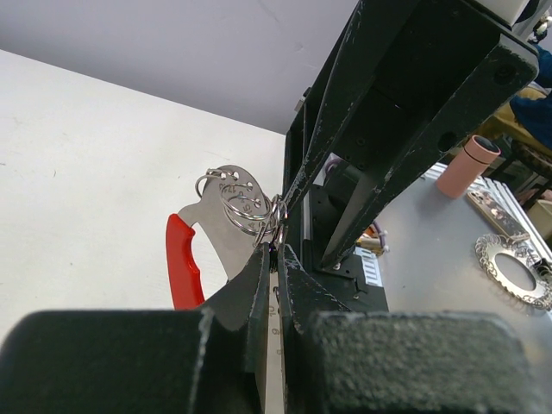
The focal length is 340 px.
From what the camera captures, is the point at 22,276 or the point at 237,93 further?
the point at 237,93

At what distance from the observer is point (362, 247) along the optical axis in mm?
570

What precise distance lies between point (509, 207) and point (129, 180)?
34.10 inches

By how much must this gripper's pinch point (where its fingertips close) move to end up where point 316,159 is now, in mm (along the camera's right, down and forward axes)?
(20, -41, 7)

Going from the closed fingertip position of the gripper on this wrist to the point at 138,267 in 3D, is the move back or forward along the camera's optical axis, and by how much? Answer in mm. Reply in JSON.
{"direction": "forward", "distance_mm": 270}

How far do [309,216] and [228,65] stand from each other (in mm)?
367

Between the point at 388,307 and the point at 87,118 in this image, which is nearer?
the point at 388,307

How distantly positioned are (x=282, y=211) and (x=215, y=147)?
511 mm

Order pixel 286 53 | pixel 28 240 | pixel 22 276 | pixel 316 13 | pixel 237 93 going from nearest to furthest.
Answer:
pixel 22 276 → pixel 28 240 → pixel 316 13 → pixel 286 53 → pixel 237 93

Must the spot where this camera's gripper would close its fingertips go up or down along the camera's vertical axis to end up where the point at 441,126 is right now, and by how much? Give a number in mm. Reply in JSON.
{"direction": "up", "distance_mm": 55}

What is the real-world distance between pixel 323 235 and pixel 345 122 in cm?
39.8

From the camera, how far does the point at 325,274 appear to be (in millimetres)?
502

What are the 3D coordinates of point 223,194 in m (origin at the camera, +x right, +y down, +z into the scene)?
(-0.026, -0.009, 0.162)

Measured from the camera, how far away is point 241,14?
0.630 metres

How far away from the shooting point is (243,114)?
0.767 metres

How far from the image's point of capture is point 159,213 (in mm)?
487

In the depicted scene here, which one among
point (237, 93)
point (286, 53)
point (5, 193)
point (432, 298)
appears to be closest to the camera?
point (5, 193)

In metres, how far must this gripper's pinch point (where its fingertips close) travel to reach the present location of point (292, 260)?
0.028

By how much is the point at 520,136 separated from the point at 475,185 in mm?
1104

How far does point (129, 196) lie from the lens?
0.493 metres

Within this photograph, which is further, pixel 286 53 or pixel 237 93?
pixel 237 93

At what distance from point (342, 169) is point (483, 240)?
1.363ft

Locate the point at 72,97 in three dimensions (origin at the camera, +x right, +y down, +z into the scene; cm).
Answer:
(-37.2, -20.9, 60.7)

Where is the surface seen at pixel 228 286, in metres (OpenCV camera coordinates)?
(-0.014, 0.021, 0.096)

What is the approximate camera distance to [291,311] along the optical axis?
0.077 meters

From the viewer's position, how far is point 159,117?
64.2 cm

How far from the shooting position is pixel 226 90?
73.1 centimetres
